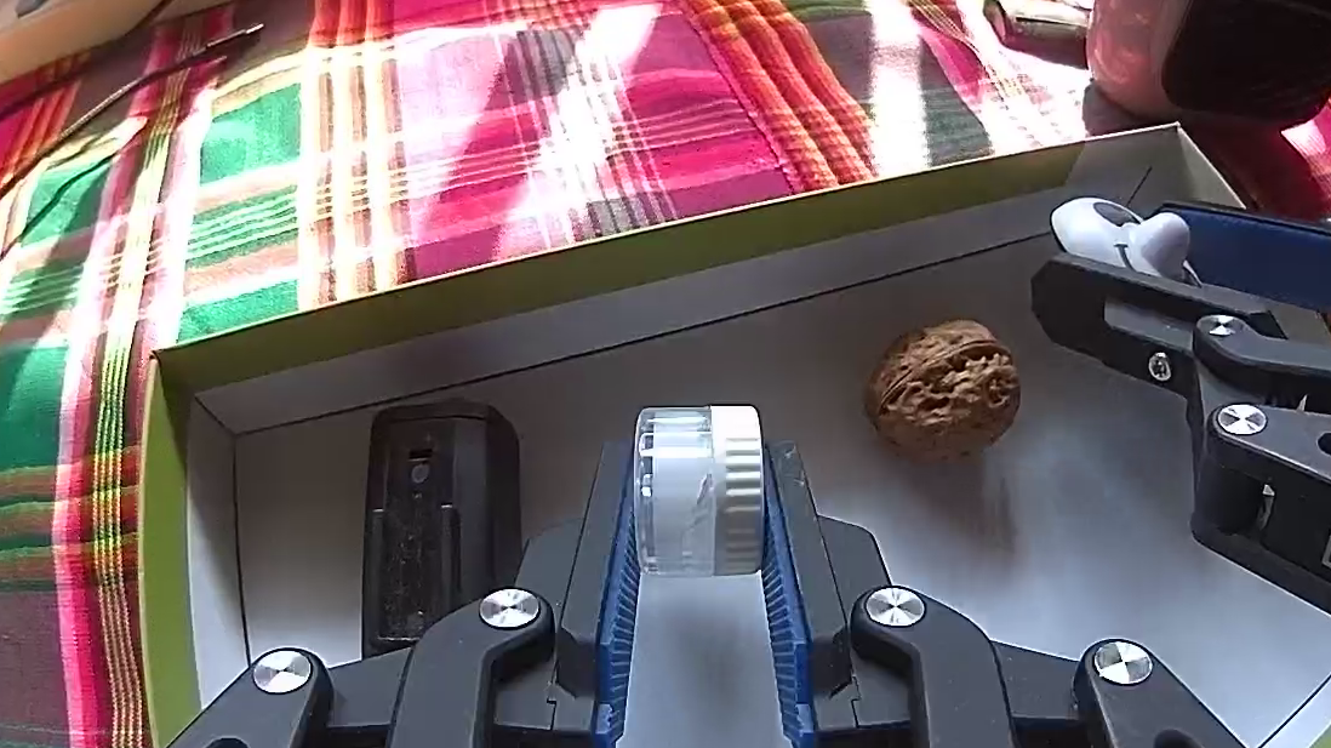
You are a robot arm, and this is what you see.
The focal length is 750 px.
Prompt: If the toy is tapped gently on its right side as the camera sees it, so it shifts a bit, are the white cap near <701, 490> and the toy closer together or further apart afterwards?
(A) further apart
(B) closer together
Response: B

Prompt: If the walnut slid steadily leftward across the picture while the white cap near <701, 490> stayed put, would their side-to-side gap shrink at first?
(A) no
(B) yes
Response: B

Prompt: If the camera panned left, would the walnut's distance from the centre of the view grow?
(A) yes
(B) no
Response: A

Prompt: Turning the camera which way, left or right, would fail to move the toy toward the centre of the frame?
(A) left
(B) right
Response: A

